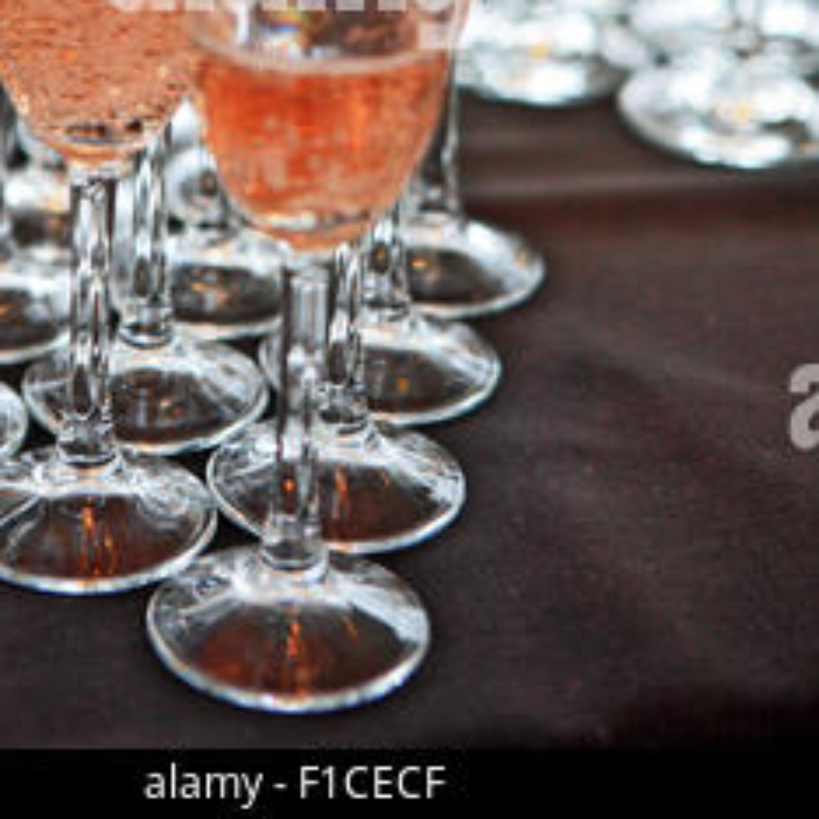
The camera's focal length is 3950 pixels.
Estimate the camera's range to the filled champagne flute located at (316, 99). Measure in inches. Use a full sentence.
In this image, the depth of the filled champagne flute located at (316, 99) is roughly 28.7 inches.

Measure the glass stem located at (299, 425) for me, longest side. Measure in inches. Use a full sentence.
Physically, the glass stem located at (299, 425) is about 2.5 inches in length.

